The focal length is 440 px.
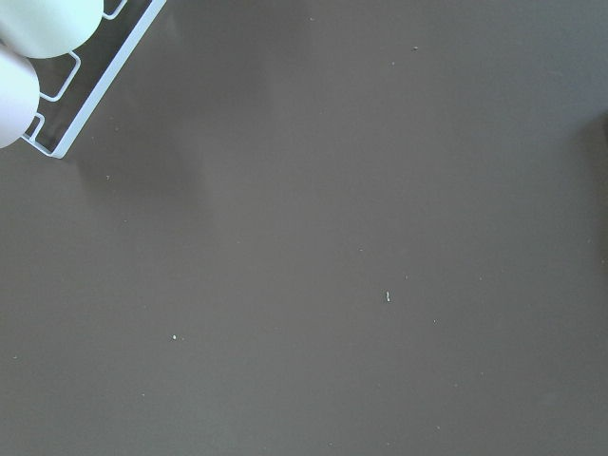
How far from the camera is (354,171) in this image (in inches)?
14.55

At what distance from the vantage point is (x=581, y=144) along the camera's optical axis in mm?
353

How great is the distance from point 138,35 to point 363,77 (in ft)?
0.655

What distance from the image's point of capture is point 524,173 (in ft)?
1.171

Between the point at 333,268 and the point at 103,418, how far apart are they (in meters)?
0.245

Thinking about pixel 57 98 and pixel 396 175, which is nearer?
pixel 396 175

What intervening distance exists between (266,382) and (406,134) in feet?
0.786

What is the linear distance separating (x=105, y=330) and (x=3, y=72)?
21.8cm

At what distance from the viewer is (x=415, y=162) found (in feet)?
1.198

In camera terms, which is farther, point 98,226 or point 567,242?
point 98,226

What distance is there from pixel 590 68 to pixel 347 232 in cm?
23.4

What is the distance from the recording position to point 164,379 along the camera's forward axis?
38.5 centimetres

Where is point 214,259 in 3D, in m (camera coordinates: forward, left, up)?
(0.381, 0.078, -0.025)

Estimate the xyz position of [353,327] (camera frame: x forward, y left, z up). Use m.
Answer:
(0.370, -0.041, -0.081)

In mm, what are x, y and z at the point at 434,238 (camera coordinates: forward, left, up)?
(363, -107, -7)

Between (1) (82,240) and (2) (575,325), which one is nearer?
(2) (575,325)

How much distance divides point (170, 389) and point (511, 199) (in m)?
0.329

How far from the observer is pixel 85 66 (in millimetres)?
389

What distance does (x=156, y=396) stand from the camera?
0.386 m

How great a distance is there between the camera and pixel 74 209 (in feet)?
1.288

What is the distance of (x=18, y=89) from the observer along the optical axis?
296 millimetres
